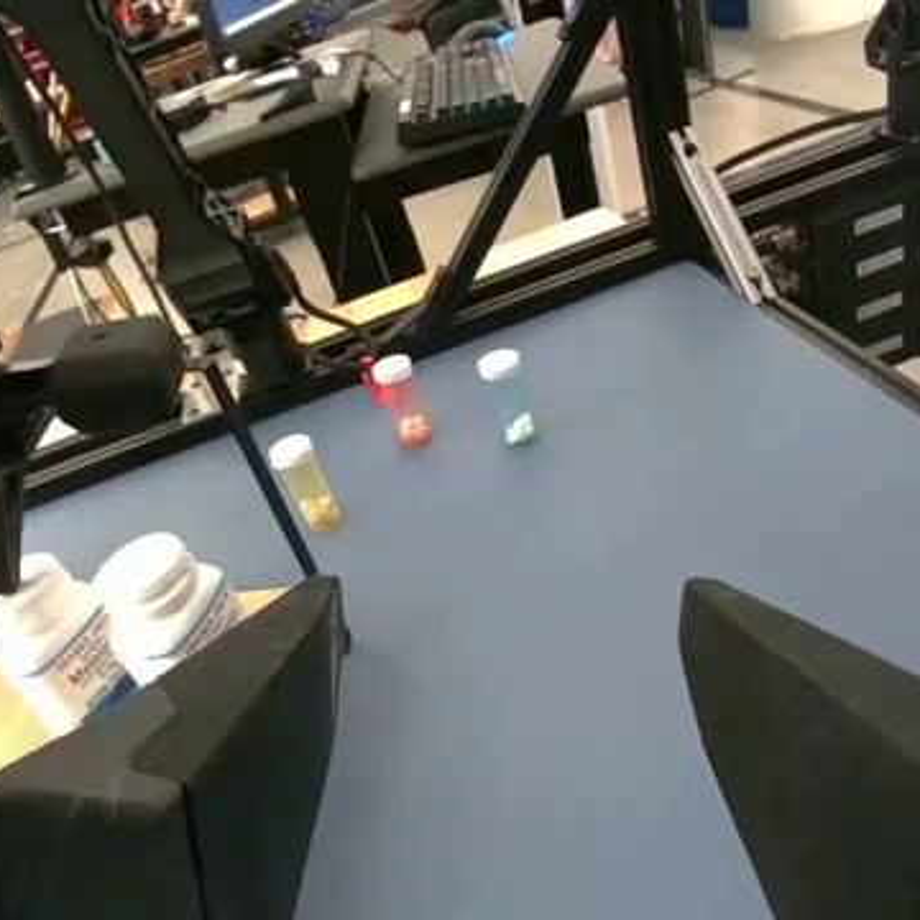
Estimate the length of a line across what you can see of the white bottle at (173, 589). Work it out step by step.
Physical size: about 4.7 cm
Opposite edges: (112, 631), (209, 565)
Apparent size = sqrt((209 - 112)^2 + (631 - 565)^2) = 117 px
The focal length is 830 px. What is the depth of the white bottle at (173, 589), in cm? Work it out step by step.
Distance = focal length * physical size / apparent size = 830 * 4.7 / 117 = 33.3 cm
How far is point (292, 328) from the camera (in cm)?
69.3
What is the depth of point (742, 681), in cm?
8.8
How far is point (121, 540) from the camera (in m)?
0.61
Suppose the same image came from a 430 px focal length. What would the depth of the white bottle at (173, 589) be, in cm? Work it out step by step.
Distance = focal length * physical size / apparent size = 430 * 4.7 / 117 = 17.3 cm
